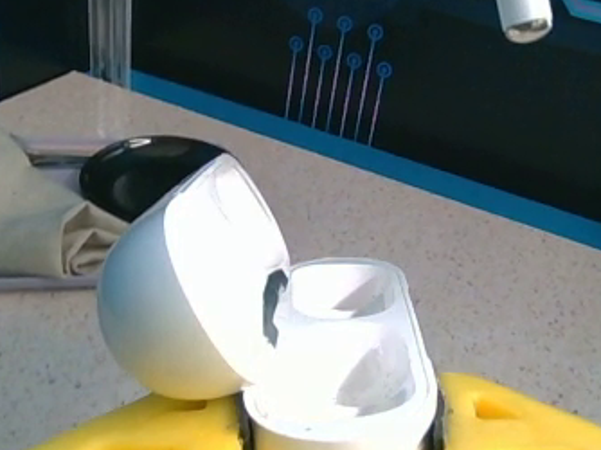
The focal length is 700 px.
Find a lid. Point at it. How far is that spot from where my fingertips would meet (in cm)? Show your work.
Where the fingertips would meet: at (345, 413), depth ~ 9.3 cm
Lid: at (195, 278), depth ~ 7.0 cm
Forward = object depth - fingertip depth = 7.0 - 9.3 = -2.3 cm
Right of the fingertips ~ -1.5 cm
Down from the fingertips ~ -2.2 cm
Total distance = sqrt(forward**2 + right**2 + down**2) = sqrt((-2.3)**2 + (-1.5)**2 + (-2.2)**2) = 3.5 cm
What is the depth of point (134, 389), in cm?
45.6
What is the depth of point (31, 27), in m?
0.79
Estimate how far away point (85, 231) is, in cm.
53.0
